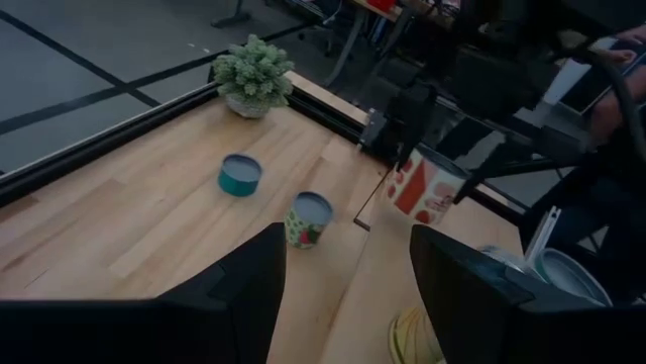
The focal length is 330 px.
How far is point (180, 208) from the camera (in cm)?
44.6
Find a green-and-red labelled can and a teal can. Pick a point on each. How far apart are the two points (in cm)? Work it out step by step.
Green-and-red labelled can: at (307, 219), depth ≈ 44.9 cm
Teal can: at (240, 174), depth ≈ 50.3 cm
Gap in the image plane ≈ 12.3 cm
Depth gap = 50.3 - 44.9 = 5.4 cm
Distance = √(gap in the image plane² + depth gap²) = √(12.3² + 5.4²) = 13.4 cm
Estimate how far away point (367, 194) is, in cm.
64.5
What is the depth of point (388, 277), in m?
0.30
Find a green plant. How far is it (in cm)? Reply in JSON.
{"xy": [255, 70], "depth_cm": 58.4}
